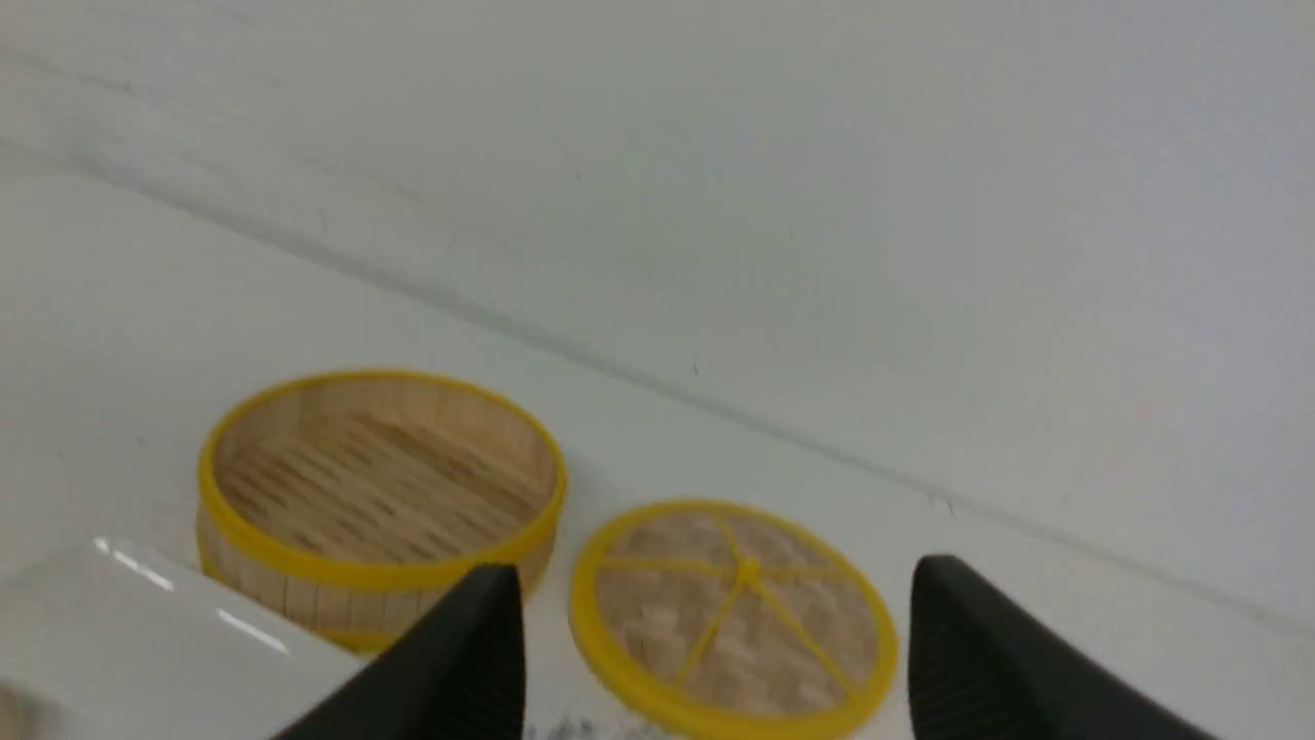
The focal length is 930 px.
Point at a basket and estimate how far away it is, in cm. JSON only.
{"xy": [381, 474], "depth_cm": 64.2}
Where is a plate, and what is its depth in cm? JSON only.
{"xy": [144, 656], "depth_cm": 49.8}
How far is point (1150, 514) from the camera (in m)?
0.77
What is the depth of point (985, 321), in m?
0.75
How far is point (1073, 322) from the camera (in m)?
0.73
